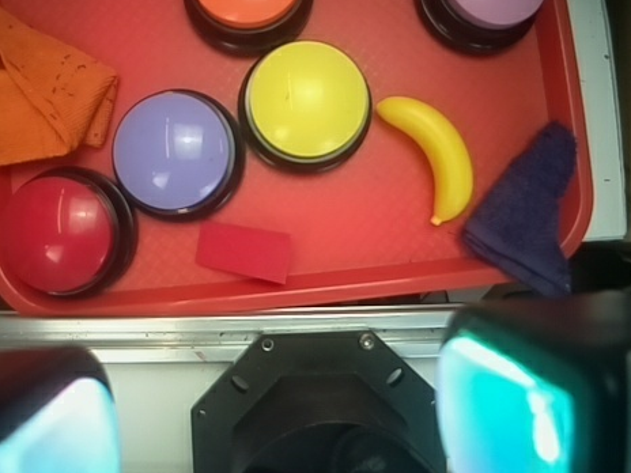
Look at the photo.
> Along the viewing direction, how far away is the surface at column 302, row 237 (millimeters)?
Somewhere near 314 millimeters.
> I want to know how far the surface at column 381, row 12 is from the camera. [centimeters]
Approximately 31.8 centimeters.
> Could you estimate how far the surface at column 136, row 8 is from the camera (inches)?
Around 12.0 inches.
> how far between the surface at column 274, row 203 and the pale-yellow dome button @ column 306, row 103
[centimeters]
Straight line: 7.3 centimeters.
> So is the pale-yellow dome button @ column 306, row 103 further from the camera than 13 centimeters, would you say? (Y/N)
Y.
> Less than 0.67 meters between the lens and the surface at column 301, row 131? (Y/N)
Y.
